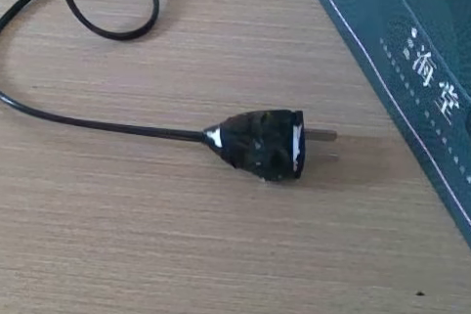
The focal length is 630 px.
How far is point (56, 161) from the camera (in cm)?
29.4
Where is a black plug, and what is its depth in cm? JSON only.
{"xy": [257, 140], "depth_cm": 28.2}
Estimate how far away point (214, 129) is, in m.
0.287
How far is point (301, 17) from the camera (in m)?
0.369
